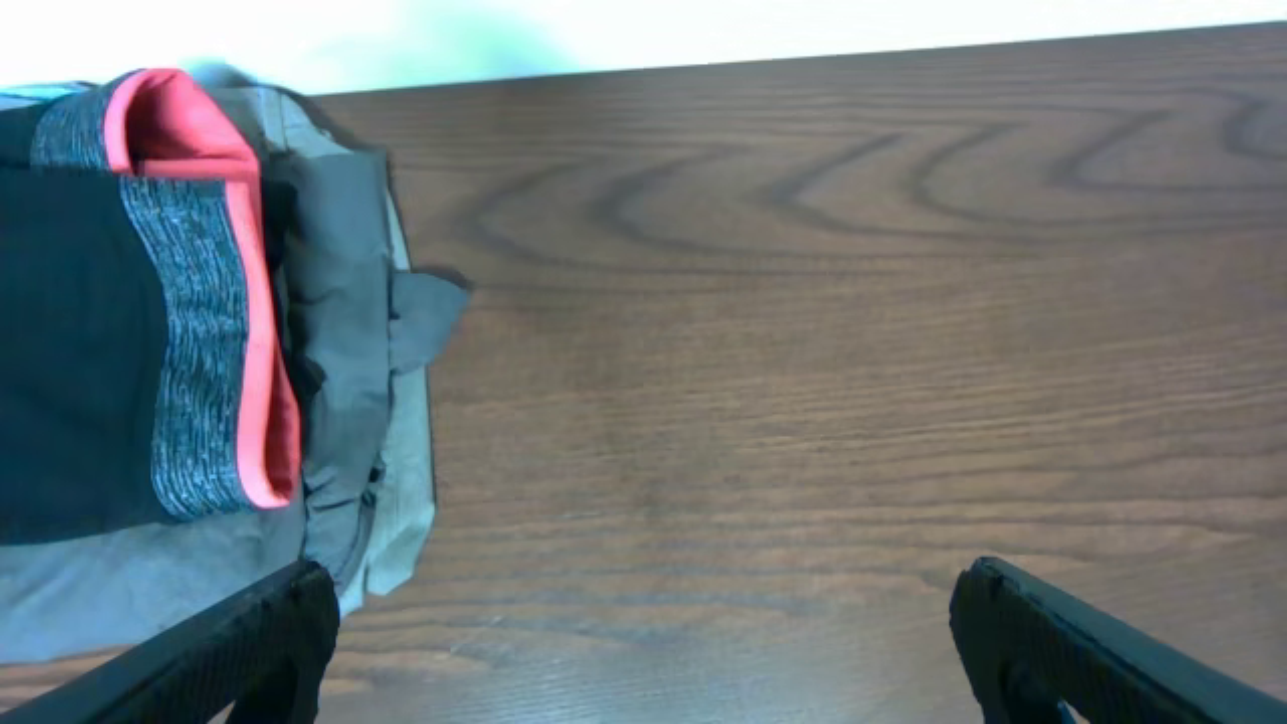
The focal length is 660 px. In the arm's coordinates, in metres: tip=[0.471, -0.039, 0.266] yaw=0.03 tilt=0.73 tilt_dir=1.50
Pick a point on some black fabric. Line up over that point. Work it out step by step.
Black fabric: at (83, 302)
Going straight down, the gripper lands at: (602, 559)
Error right in the picture ≈ -0.224 m
Error up in the picture ≈ 0.104 m
Picture right, in the arm's axes = (cos(yaw), sin(yaw)) = (cos(0.03), sin(0.03)) = (1.000, 0.030)
Picture up, in the arm's axes = (-sin(yaw), cos(yaw)) = (-0.030, 1.000)
Move = error right · picture right + error up · picture up = -0.224 · (1.000, 0.030) + 0.104 · (-0.030, 1.000) = (-0.227, 0.097) m
Target = tip + move = (0.471, -0.039) + (-0.227, 0.097) = (0.244, 0.058) m
Length of the move = √((-0.227)² + 0.097²) = 0.247 m
Lined up before the move (within 0.02 m)? 0.247 ≥ 0.02, so no
